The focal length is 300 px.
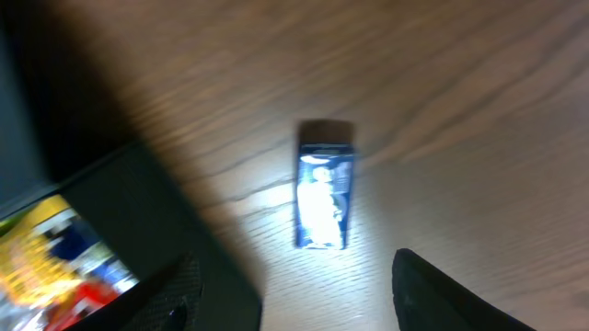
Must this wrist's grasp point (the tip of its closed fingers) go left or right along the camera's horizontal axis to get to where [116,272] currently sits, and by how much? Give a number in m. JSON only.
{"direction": "left", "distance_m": 0.098}

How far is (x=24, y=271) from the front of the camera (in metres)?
0.184

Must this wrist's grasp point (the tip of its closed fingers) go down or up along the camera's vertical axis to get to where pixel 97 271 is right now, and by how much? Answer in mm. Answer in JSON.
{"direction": "down", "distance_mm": 25}

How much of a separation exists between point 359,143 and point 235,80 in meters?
0.094

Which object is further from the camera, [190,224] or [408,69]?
[190,224]

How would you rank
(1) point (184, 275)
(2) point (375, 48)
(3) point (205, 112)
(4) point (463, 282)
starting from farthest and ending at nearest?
1. (4) point (463, 282)
2. (3) point (205, 112)
3. (2) point (375, 48)
4. (1) point (184, 275)

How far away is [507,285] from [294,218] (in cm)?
19.3

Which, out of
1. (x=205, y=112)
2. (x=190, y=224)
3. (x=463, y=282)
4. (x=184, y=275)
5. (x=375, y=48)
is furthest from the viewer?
(x=463, y=282)

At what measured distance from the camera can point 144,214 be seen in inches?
7.46

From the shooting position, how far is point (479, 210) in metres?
0.224

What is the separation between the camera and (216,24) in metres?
0.181

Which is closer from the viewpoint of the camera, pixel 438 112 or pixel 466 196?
pixel 438 112

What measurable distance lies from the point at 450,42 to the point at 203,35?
5.94 inches

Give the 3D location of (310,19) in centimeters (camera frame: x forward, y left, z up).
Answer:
(17.8, -1.1, 8.7)

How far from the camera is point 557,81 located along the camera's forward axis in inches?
7.32

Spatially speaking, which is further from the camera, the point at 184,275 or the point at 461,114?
the point at 461,114

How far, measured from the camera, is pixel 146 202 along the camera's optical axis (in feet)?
0.638

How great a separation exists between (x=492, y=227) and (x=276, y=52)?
0.684 feet

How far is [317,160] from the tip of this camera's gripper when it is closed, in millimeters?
103

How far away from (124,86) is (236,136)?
81 mm

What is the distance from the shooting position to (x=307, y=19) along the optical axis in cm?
17.8

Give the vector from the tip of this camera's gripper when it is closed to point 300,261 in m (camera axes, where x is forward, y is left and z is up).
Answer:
(0.155, -0.007, -0.047)

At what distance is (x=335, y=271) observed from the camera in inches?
9.94

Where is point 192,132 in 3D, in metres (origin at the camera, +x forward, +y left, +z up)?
(0.209, 0.069, 0.022)

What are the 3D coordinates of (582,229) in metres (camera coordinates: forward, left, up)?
(0.228, -0.223, -0.050)

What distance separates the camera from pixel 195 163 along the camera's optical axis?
218 mm

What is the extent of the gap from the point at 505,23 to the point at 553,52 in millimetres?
37
